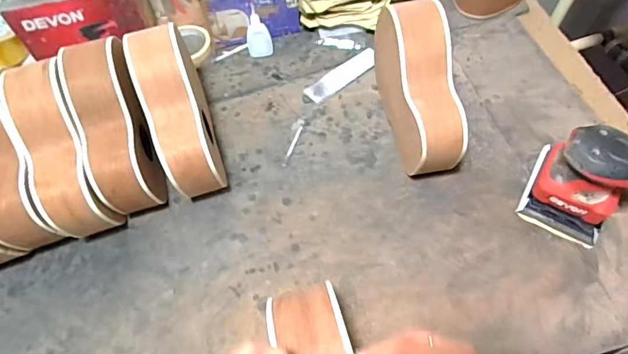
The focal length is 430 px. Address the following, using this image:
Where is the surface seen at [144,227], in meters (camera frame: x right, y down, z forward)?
(-0.251, 0.075, 0.632)

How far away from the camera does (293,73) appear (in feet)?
2.482

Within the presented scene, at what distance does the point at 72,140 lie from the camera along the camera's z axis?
1.779 ft

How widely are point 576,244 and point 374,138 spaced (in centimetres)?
32.2

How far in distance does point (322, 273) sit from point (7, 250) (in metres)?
0.409

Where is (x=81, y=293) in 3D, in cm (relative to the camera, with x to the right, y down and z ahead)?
(-31.6, 15.9, 58.4)

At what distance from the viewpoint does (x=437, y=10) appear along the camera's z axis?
55.7 centimetres

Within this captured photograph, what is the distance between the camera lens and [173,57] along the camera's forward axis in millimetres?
553

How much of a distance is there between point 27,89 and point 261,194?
1.075ft

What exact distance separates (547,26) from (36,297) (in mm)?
942

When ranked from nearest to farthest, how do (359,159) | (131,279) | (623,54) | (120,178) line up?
(120,178)
(131,279)
(359,159)
(623,54)

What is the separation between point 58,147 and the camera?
53.8 cm

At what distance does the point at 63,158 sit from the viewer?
1.756 feet

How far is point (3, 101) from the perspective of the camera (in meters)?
0.530

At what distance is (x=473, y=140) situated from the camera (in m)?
0.670

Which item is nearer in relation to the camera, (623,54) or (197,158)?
(197,158)

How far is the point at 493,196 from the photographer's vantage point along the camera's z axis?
2.041ft

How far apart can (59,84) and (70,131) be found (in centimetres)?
6.0

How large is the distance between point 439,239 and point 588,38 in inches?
34.79

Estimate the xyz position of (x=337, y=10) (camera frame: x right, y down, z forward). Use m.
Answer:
(0.042, -0.299, 0.766)

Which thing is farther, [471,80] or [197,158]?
[471,80]

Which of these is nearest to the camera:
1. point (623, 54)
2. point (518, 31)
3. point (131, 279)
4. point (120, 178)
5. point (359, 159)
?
point (120, 178)
